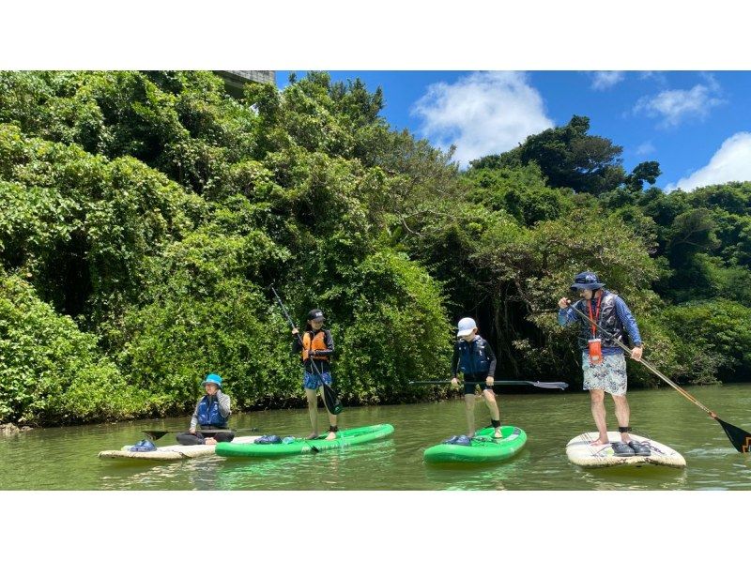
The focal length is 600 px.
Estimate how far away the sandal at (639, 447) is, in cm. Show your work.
Opposite edges: (628, 445), (650, 450)
True size ≈ 22.2 cm
Size in pixels = √((650 − 628)² + (450 − 445)²) = 23 px
Distance = focal length × true size ÷ size in pixels = 600 × 22.2 ÷ 23 = 579.1 cm
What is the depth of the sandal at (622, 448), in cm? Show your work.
Opposite edges: (612, 449), (633, 449)
True size ≈ 20.1 cm
Size in pixels = 633 − 612 = 21 px
Distance = focal length × true size ÷ size in pixels = 600 × 20.1 ÷ 21 = 574.3 cm
